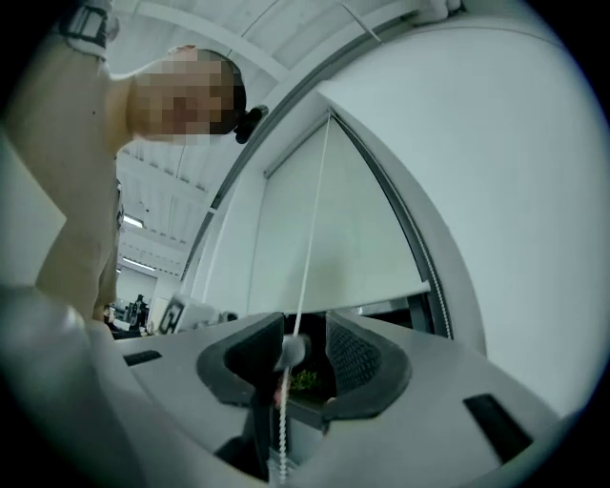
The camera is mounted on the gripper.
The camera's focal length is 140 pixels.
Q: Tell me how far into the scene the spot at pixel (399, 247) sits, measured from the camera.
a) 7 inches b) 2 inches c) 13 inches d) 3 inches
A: c
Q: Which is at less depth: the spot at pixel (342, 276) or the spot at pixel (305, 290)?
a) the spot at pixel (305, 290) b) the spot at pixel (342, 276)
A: b
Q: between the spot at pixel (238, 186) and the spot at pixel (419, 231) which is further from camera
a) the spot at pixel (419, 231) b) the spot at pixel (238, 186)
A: b
